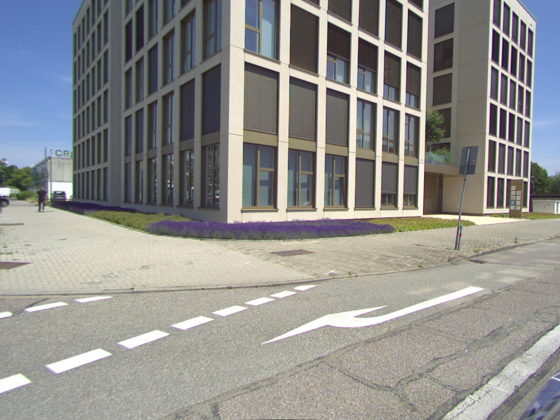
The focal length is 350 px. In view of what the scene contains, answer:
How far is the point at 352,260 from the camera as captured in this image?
30.4 feet

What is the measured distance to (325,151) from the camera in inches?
753

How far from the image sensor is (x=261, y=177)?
1723 centimetres

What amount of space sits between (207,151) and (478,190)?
28418 mm

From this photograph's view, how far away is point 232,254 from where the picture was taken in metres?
9.49

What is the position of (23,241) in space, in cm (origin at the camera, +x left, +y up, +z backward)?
(784, -93, -1072)

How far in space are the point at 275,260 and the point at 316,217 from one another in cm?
1017

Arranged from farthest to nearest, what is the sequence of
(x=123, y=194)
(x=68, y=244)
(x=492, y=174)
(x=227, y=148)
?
(x=492, y=174) → (x=123, y=194) → (x=227, y=148) → (x=68, y=244)

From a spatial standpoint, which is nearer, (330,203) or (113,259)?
(113,259)

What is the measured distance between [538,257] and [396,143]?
48.8 ft

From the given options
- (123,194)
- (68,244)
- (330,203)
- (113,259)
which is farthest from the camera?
(123,194)

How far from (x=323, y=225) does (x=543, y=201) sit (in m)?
45.1

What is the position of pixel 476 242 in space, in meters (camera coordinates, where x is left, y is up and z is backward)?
(-7.55, -1.21, -13.27)

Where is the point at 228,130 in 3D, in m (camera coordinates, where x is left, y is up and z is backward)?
(2.29, 3.36, -15.31)

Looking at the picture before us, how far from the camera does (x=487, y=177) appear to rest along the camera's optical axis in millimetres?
33434

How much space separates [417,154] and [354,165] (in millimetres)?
7781

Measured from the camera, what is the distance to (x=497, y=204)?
35.4 m

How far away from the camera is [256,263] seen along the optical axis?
28.2 ft

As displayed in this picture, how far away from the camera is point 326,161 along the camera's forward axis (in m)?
20.1

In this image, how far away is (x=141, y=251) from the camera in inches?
377

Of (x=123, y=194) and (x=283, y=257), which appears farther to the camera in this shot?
(x=123, y=194)

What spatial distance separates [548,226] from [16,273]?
89.0 ft
